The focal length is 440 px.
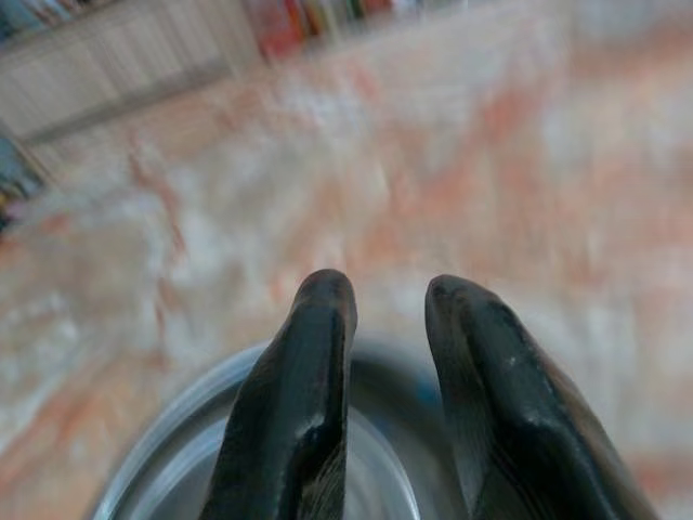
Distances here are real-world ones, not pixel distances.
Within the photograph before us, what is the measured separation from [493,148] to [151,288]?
297mm

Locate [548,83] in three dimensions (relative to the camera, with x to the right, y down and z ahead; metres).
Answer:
(0.178, -0.148, 0.377)

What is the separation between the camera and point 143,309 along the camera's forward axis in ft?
1.128

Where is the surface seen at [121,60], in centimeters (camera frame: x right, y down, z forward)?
(-46.8, -40.4, 90.8)

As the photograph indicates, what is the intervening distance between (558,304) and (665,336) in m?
0.045

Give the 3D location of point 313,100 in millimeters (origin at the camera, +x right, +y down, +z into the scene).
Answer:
(-39, -190, 540)

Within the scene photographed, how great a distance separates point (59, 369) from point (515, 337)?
14.22 inches

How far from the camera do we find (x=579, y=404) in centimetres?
6.1

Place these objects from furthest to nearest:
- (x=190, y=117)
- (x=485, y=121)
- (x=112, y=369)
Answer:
(x=190, y=117) → (x=485, y=121) → (x=112, y=369)

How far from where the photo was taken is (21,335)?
0.380m

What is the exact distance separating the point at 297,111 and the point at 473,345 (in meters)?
0.504

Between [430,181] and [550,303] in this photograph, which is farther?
[430,181]

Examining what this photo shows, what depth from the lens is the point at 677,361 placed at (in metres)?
0.180

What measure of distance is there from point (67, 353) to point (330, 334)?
347 millimetres

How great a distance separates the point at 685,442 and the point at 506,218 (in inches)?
5.89

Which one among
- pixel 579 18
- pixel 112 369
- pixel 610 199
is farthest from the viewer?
pixel 579 18

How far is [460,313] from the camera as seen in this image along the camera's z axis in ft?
0.254

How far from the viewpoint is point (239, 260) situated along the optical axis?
0.345m

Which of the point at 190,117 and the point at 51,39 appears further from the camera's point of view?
the point at 51,39

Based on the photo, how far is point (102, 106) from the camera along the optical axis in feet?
3.196

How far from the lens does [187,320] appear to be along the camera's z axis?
12.34 inches

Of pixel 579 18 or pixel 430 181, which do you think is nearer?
pixel 430 181

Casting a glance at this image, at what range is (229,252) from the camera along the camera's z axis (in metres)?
0.358
